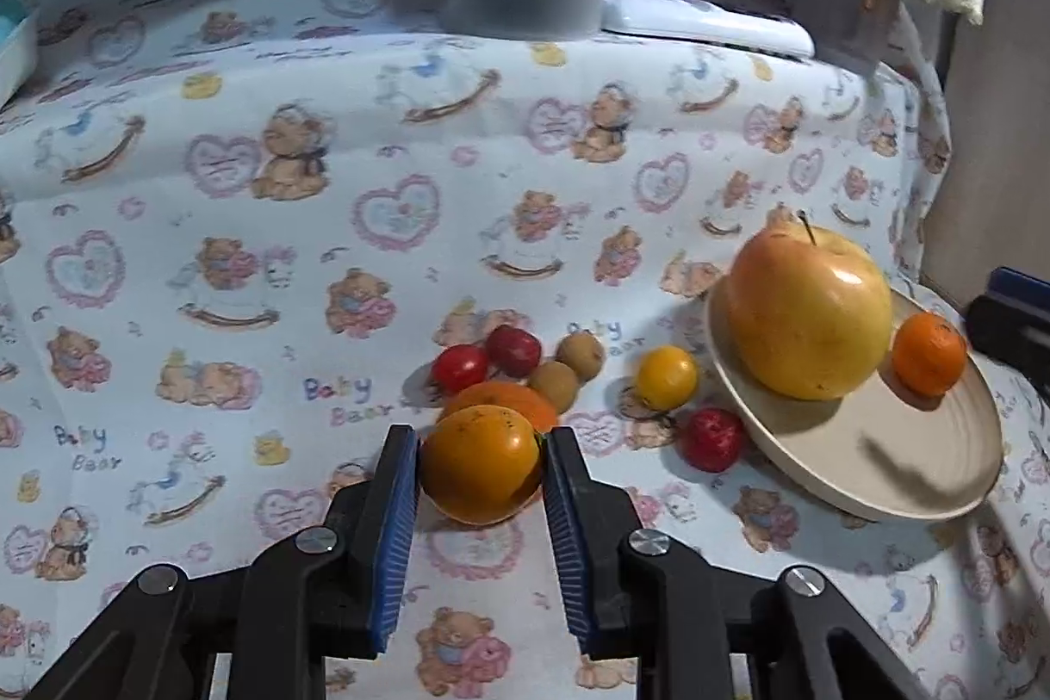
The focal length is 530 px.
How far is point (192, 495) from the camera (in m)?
0.186
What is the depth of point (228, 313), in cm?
20.3
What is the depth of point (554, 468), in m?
0.101
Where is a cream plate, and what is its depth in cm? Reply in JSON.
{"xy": [876, 454], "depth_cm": 19.5}
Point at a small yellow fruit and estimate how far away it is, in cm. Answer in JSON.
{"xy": [666, 380], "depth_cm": 22.0}
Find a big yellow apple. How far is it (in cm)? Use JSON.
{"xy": [810, 314], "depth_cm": 18.9}
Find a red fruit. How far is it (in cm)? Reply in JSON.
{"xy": [512, 349], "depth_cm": 23.5}
